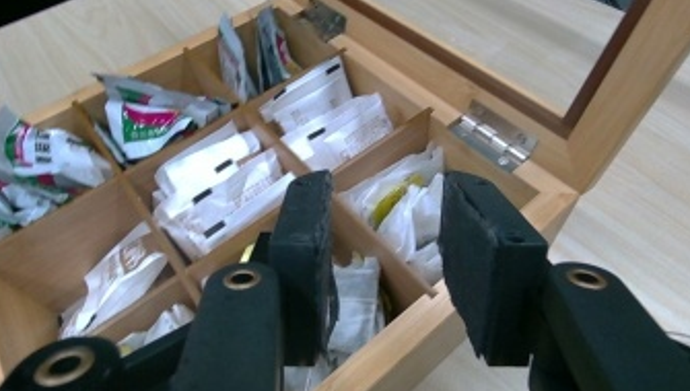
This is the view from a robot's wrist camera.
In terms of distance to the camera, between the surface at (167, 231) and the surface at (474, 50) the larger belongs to the surface at (474, 50).
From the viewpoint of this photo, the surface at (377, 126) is 24.6 cm away.
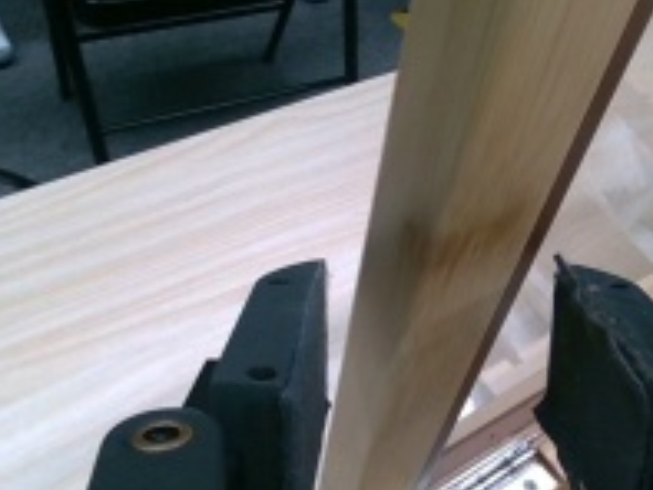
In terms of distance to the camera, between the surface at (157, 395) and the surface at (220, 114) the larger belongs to the surface at (220, 114).
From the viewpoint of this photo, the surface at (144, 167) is 38.9 cm away.
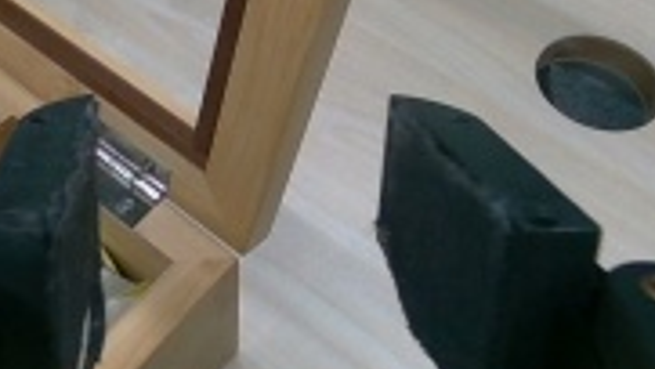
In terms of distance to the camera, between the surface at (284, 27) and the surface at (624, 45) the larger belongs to the surface at (624, 45).
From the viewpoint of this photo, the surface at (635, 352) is 7.0 cm away.
